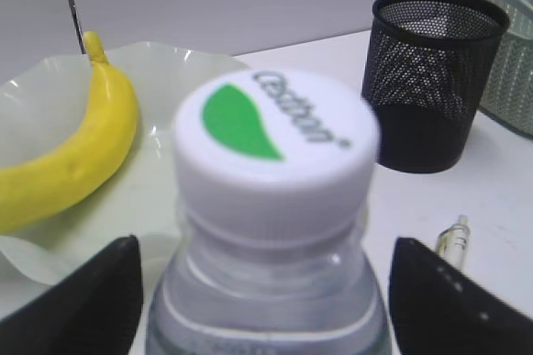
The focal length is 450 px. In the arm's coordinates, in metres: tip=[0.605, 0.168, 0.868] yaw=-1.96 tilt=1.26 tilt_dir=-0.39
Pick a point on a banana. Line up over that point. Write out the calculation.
Banana: pixel (3, 200)
Spot straight below the gripper: below the picture
Error right in the picture ≈ -0.126 m
Error up in the picture ≈ 0.082 m
Picture right, in the arm's axes = (cos(yaw), sin(yaw)) = (cos(-1.96), sin(-1.96)) = (-0.379, -0.925)
Picture up, in the arm's axes = (-sin(yaw), cos(yaw)) = (0.925, -0.379)
Move = error right * picture right + error up * picture up = -0.126 * (-0.379, -0.925) + 0.082 * (0.925, -0.379) = (0.124, 0.085) m
Target = tip + move = (0.605, 0.168) + (0.124, 0.085) = (0.729, 0.253) m
Distance to move = sqrt(0.124^2 + 0.085^2) = 0.150 m
Already lined up (within 0.02 m)? 0.150 >= 0.02, so no
